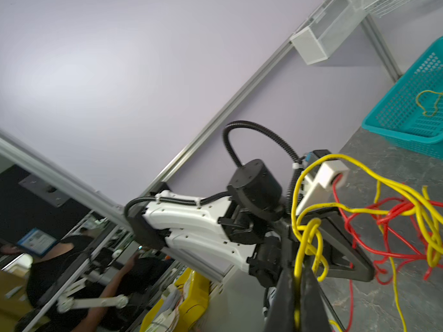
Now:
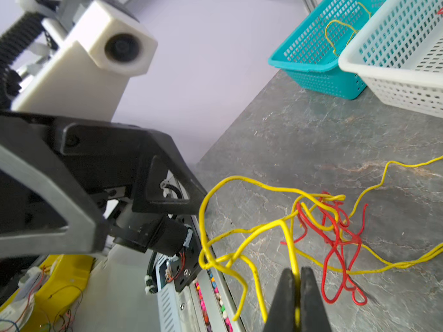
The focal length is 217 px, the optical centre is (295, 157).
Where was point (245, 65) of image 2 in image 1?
[332, 122]
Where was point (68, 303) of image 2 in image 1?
[196, 319]
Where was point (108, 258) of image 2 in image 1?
[222, 284]
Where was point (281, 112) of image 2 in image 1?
[372, 167]
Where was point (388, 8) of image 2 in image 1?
out of view
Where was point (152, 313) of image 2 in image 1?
out of view
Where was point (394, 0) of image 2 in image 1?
out of view
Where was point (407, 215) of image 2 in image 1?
out of view
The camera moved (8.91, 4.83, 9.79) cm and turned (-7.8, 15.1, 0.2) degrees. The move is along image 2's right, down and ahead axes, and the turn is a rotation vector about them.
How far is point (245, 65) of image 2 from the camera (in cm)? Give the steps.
Match in image 1: (332, 122)
Lens distortion: small, but non-square pixels can throw off triangulation
Estimated depth ≈ 73.1 cm
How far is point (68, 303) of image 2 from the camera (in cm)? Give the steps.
Match in image 1: (196, 319)
Lens distortion: small, but non-square pixels can throw off triangulation
Estimated depth ≈ 57.2 cm
